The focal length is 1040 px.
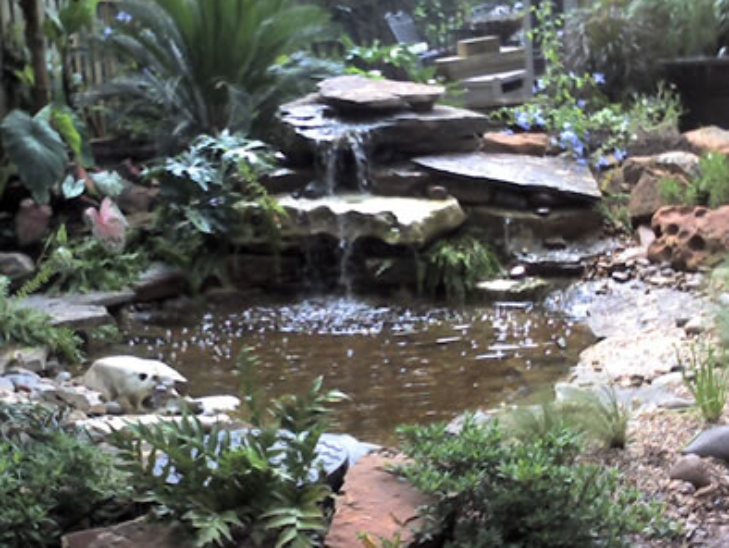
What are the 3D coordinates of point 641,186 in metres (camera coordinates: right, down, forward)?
(1.59, -0.50, 6.13)

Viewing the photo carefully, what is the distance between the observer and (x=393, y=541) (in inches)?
87.4

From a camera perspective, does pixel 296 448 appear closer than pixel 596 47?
Yes

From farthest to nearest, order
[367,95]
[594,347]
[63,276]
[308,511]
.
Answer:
1. [367,95]
2. [63,276]
3. [594,347]
4. [308,511]

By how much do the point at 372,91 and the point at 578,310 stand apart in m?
2.38

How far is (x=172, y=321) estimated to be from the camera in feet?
18.2

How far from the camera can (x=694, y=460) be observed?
2.80 metres

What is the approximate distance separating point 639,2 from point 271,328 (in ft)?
12.7

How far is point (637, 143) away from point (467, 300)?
1.87m

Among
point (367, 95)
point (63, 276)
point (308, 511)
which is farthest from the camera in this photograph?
point (367, 95)

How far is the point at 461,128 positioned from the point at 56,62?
283cm

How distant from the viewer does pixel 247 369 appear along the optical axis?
8.81 feet

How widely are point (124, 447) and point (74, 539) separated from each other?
262 mm

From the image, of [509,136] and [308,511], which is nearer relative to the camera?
[308,511]

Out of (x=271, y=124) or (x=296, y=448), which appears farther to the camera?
(x=271, y=124)

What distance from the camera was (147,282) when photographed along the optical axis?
5.77 m

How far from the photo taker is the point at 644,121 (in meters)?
6.94

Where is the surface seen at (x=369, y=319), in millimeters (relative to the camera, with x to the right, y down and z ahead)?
(23, 241, 5504)

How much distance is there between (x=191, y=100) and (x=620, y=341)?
146 inches

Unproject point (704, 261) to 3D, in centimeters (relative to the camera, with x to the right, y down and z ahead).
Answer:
(170, -6, 535)

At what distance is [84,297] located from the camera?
18.0 ft

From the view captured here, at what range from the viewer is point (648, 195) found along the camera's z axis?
20.0 feet

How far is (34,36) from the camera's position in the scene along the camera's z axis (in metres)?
6.73
